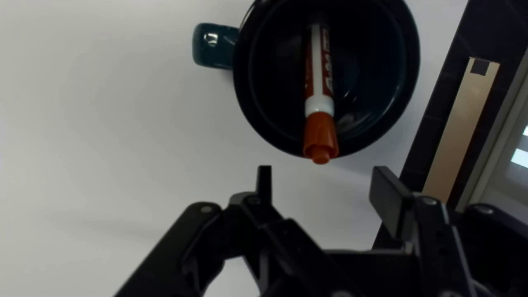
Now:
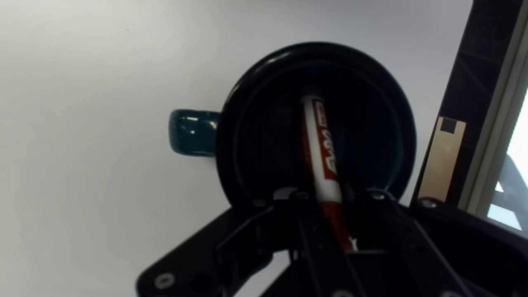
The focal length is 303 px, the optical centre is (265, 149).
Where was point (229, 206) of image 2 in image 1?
[246, 119]
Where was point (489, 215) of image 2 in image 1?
[512, 160]
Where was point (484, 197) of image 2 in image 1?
[510, 142]
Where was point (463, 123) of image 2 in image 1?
[497, 65]
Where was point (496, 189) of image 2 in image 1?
[524, 133]
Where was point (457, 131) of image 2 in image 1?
[488, 73]
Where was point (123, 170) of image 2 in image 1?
[150, 84]
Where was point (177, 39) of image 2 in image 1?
out of view
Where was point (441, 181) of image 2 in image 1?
[465, 126]
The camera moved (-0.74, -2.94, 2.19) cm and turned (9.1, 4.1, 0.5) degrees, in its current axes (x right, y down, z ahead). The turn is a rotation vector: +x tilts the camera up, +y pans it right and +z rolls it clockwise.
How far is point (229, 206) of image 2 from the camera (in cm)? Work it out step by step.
In image 1: (246, 119)
Lens distortion: small
Corrected for the turn = (246, 119) rotated by (-9.1, -4.1, -0.5) degrees = (224, 167)
Disparity in y = 167 - 206 = -39 px
Pixels from centre = 167 - 149 = 18 px
Depth = (focal length * move down - pixels from centre * move ahead) / disparity = (303 * (-2.94) - 18 * 2.19) / (-39) = (-890.82 - 39.42) / (-39) = -930.24 / (-39) = 23.9 cm
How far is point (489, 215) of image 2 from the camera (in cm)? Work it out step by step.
In image 1: (512, 160)
Lens distortion: small
Corrected for the turn = (512, 160) rotated by (-9.1, -4.1, -0.5) degrees = (482, 205)
Disparity in y = 205 - 215 = -10 px
Pixels from centre = 205 - 149 = 56 px
Depth = (focal length * move down - pixels from centre * move ahead) / disparity = (303 * (-2.94) - 56 * 2.19) / (-10) = (-890.82 - 122.64) / (-10) = -1013.46 / (-10) = 101.3 cm
